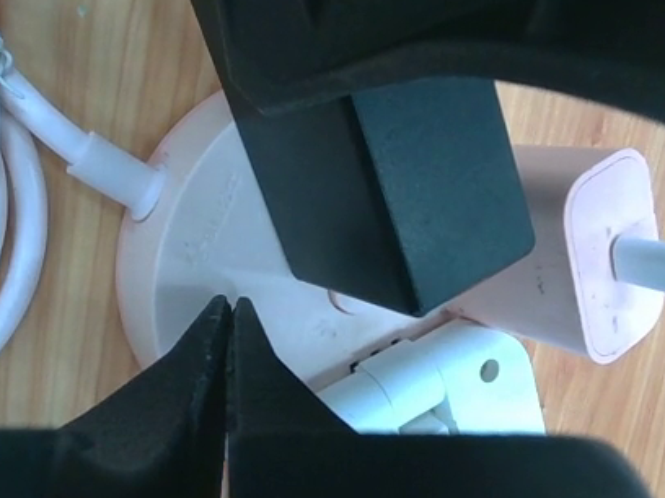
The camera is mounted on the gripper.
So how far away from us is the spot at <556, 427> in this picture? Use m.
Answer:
0.267
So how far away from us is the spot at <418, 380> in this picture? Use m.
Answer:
0.163
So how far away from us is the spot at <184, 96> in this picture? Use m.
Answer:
0.166
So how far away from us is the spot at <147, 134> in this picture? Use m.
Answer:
0.163
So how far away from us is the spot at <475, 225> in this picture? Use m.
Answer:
0.123
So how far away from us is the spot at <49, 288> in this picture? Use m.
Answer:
0.159
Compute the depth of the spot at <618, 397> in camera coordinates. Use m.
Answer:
0.283
